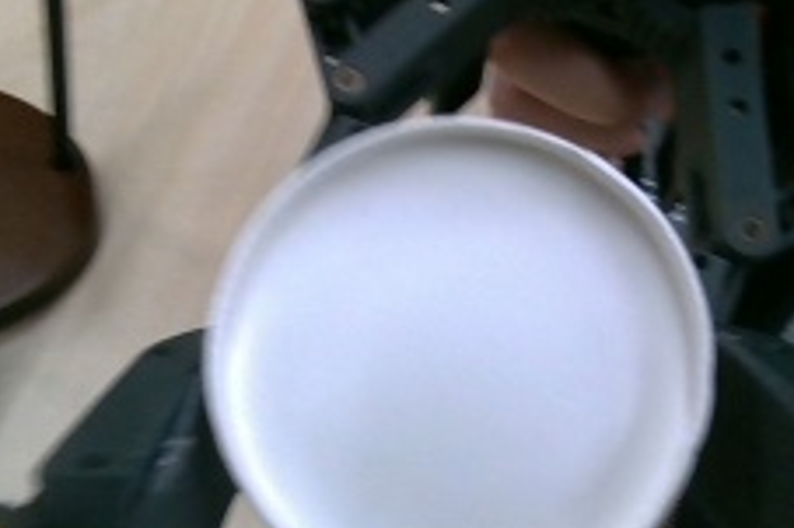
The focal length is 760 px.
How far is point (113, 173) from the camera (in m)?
0.275
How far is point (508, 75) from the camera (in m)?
0.179
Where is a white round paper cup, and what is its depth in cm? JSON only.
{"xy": [459, 344], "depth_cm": 9.1}
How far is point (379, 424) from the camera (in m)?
0.090
